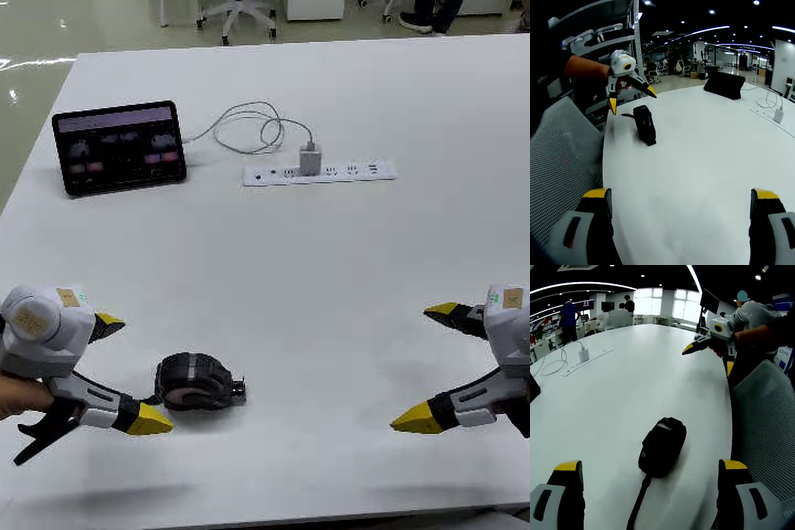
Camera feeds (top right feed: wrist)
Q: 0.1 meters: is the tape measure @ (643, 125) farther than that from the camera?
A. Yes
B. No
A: A
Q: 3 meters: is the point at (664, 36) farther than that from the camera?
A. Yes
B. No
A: A
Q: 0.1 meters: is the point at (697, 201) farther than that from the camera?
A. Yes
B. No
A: A
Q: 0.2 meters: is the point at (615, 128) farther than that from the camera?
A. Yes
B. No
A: A
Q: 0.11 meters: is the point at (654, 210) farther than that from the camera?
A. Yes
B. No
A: A
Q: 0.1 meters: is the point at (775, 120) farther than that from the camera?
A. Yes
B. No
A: A
